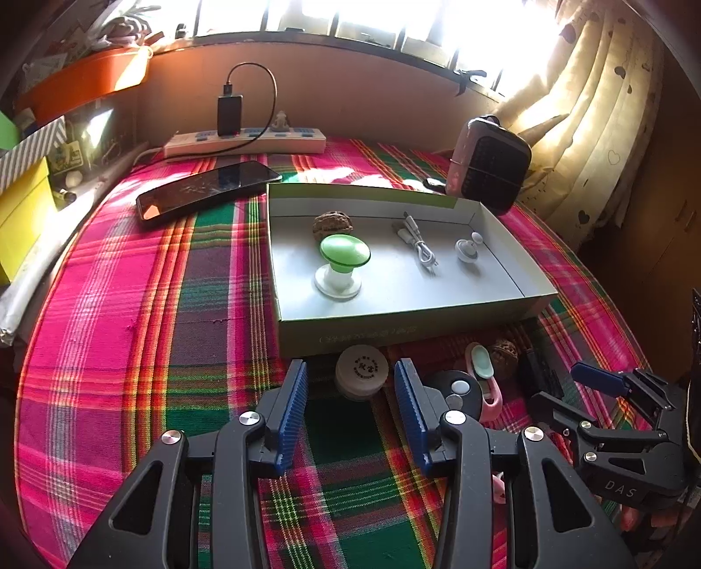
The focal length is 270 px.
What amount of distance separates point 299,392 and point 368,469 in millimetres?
58

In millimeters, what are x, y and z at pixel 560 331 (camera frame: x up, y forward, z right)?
(-35, 218, 218)

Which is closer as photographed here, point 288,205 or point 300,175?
point 288,205

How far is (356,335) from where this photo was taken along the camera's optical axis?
14.6 cm

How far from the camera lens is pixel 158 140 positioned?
384 mm

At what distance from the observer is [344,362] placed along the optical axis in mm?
134

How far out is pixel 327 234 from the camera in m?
0.204

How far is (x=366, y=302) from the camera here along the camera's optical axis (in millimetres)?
187

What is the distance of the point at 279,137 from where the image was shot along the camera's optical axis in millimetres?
341

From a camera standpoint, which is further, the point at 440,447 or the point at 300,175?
the point at 300,175

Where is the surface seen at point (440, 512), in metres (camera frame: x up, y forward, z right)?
(-0.112, 0.102, 0.047)

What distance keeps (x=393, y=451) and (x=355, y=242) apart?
0.426 feet

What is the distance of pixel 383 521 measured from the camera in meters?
0.097

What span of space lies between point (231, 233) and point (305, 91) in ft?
1.329

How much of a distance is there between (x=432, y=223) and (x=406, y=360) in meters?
0.211

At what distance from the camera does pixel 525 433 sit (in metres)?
0.064

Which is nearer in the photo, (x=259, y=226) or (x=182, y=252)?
(x=182, y=252)

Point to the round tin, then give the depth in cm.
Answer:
(362, 371), 13.2 cm
